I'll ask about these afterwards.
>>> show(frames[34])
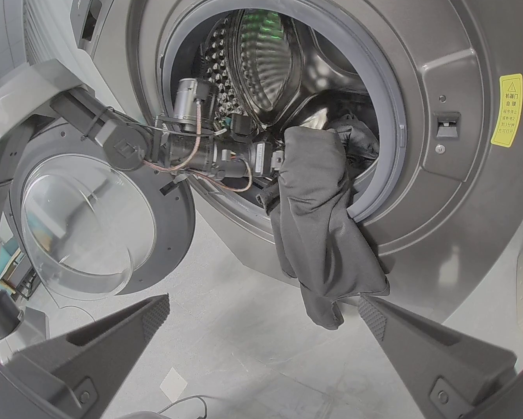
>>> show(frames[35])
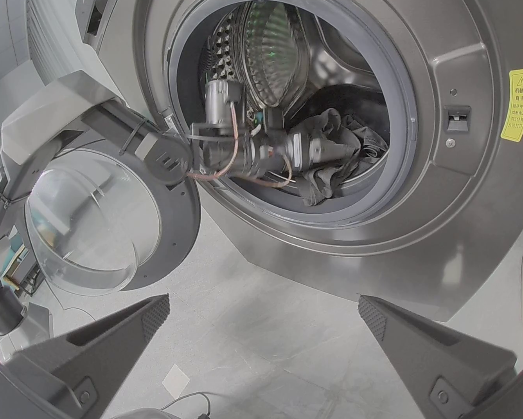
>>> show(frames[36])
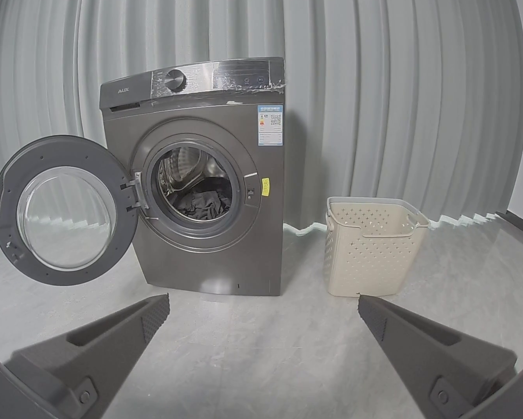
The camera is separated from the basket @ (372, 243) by 0.662 m.
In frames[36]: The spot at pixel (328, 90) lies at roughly 0.959 m from the camera.
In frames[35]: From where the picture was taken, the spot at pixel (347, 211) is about 0.263 m away.
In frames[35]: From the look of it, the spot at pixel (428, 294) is 0.283 m from the camera.
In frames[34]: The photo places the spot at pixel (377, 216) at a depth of 0.228 m.
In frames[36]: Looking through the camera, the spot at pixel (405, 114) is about 0.947 m away.
